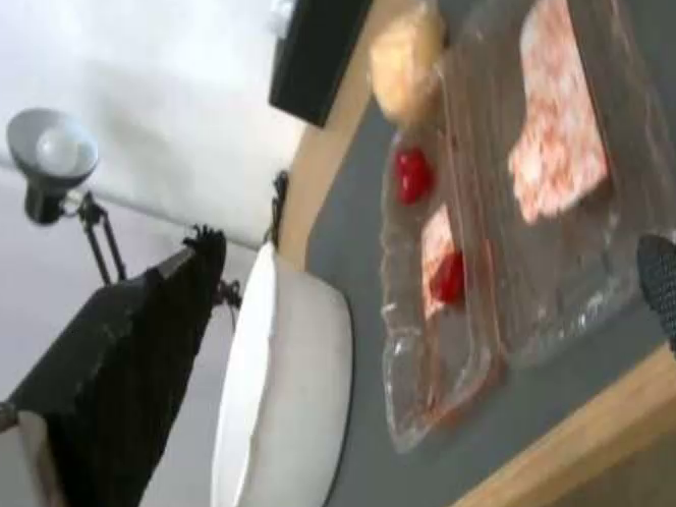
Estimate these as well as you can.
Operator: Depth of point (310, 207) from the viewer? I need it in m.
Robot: Approx. 0.805 meters.
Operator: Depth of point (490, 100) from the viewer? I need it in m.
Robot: Approx. 0.329 meters.
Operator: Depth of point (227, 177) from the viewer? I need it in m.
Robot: Approx. 1.078 meters.
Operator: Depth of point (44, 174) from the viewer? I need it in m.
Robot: Approx. 0.828 meters.
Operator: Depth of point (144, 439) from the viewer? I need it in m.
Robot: Approx. 0.094 meters.
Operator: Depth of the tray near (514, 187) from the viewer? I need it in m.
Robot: Approx. 0.278 meters.
